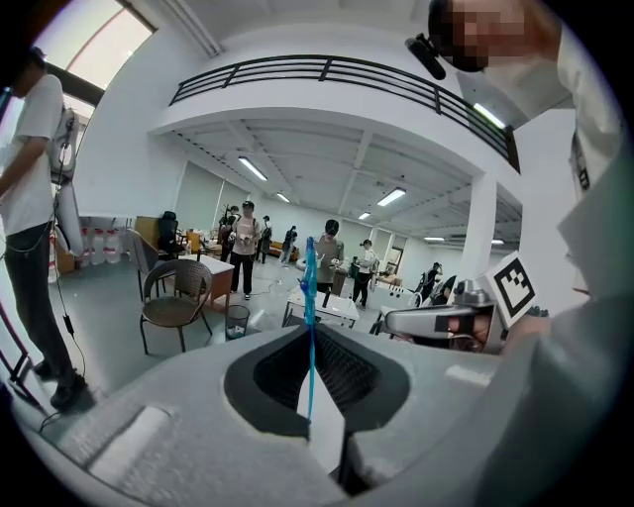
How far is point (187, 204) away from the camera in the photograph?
3.332m

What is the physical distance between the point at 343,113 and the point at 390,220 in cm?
395.6

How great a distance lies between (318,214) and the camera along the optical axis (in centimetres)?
502.3

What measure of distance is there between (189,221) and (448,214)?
7034 millimetres

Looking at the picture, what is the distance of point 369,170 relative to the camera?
2581 mm

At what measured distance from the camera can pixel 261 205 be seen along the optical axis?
524.5 cm

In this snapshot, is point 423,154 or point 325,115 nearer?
point 325,115

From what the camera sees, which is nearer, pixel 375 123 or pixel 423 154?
pixel 375 123

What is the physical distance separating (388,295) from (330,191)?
3471 mm

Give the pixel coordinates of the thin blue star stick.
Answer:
(309,296)

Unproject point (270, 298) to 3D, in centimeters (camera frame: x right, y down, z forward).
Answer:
(-86.7, 99.2, 286.3)

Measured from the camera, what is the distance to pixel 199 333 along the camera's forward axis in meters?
1.094

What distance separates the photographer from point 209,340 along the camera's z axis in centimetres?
107.3

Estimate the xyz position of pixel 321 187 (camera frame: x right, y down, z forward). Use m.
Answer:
(0.227, -1.876, 4.314)

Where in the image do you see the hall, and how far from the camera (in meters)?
(244, 248), 2.554 meters

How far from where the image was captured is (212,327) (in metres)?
1.246

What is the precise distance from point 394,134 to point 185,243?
450.9 cm

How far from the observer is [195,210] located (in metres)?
3.673

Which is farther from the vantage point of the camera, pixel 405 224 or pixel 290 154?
pixel 405 224
